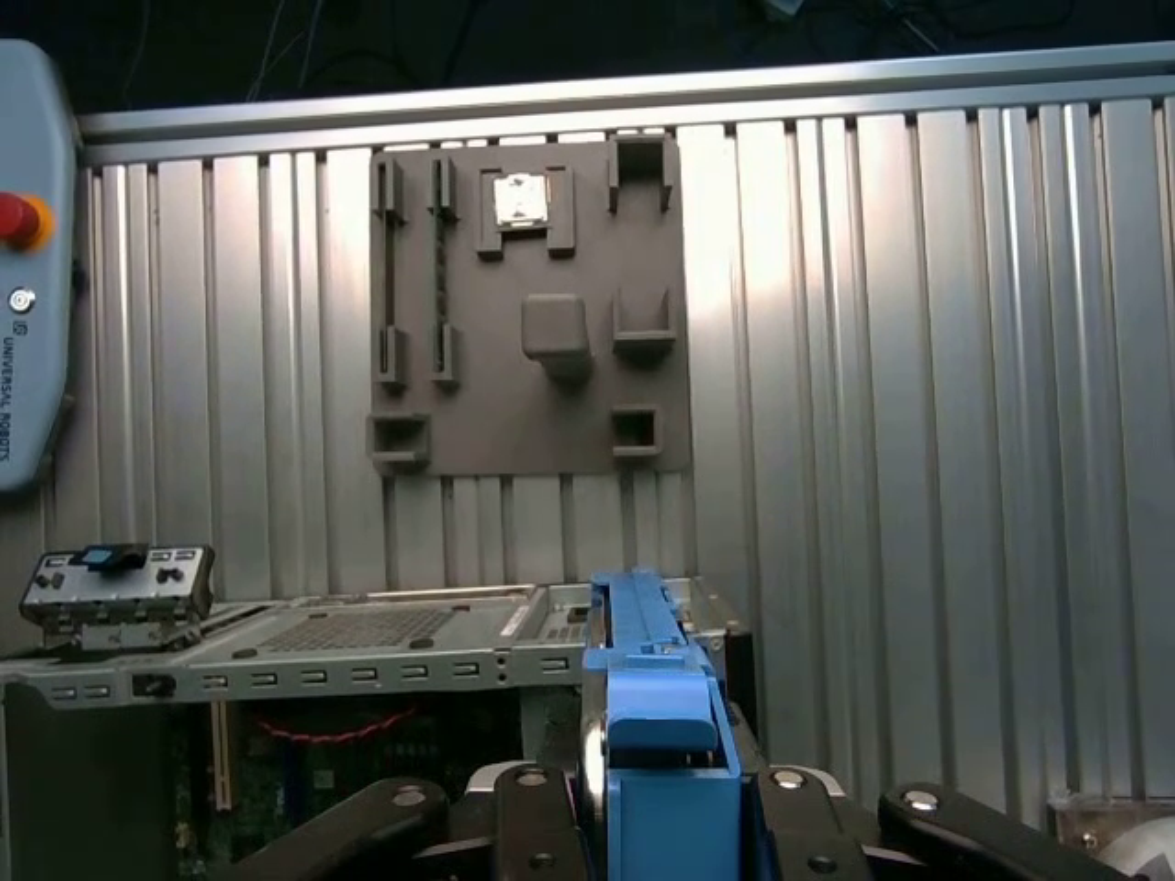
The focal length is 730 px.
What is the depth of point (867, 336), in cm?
47.6
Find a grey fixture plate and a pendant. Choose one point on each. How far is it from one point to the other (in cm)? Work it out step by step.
Grey fixture plate: at (533, 329), depth: about 33.8 cm
Pendant: at (28, 257), depth: about 46.4 cm
Difference in the image plane: about 34.3 cm
Depth difference = 46.4 - 33.8 = 12.6 cm
Distance = sqrt(difference in the image plane^2 + depth difference^2) = sqrt(34.3^2 + 12.6^2) = 36.5 cm
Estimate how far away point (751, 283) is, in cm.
48.0
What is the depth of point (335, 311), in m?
0.491
